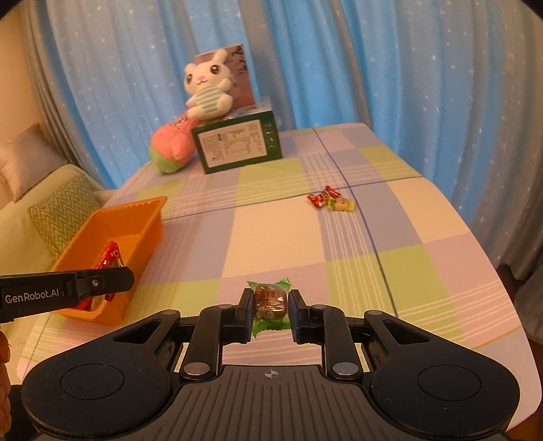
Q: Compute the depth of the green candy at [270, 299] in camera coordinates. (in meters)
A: 0.131 m
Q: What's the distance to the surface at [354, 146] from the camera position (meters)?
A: 0.600 m
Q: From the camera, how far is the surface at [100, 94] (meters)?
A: 0.945 m
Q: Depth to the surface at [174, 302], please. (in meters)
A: 0.335 m
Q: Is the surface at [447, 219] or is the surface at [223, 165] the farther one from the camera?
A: the surface at [223, 165]
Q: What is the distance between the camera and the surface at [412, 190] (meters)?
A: 0.419 m
